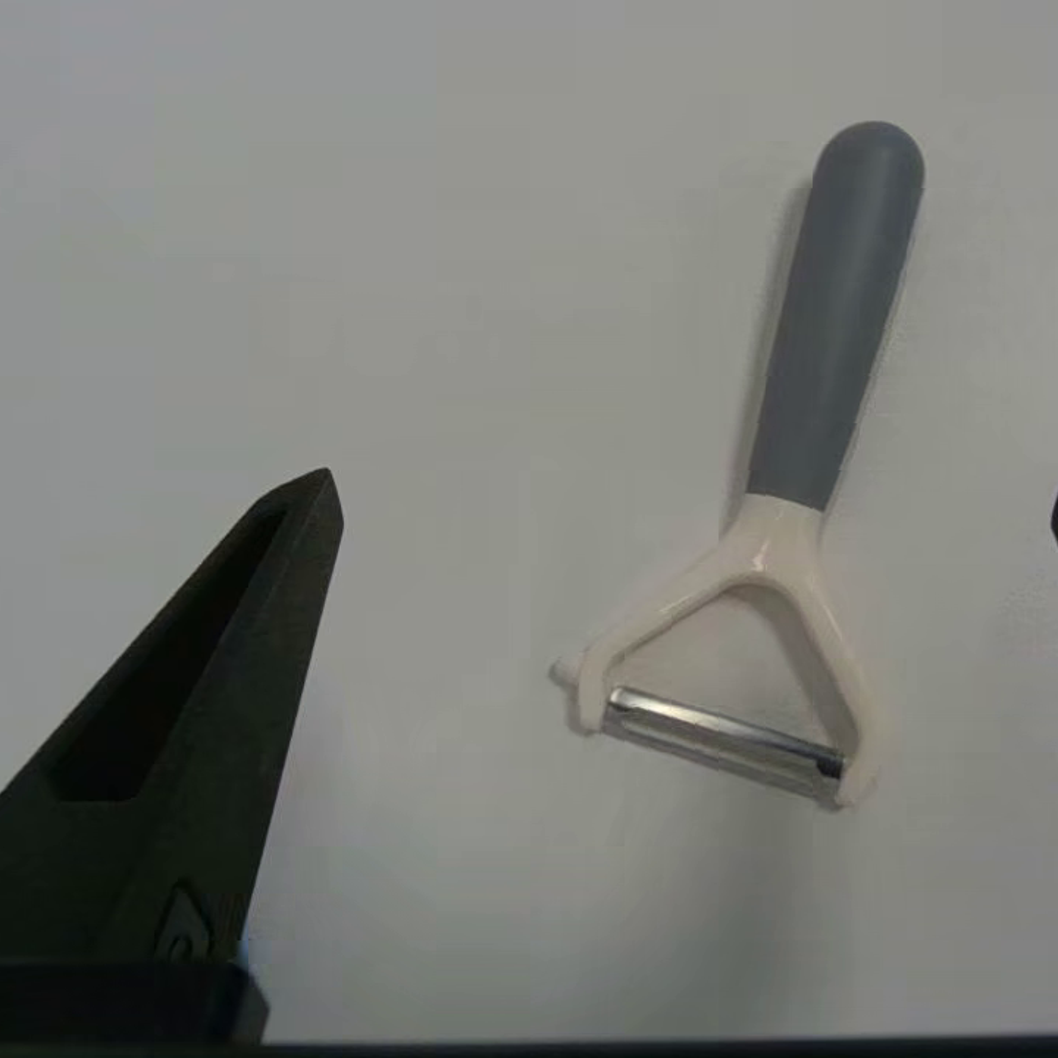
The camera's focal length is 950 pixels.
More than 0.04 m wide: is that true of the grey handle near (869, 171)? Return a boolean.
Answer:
false
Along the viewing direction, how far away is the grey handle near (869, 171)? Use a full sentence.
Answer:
The grey handle near (869, 171) lies at roughly 0.201 m from the camera.
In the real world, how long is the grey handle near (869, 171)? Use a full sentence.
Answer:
Based on the photo, the length of the grey handle near (869, 171) is estimated at 0.083 m.
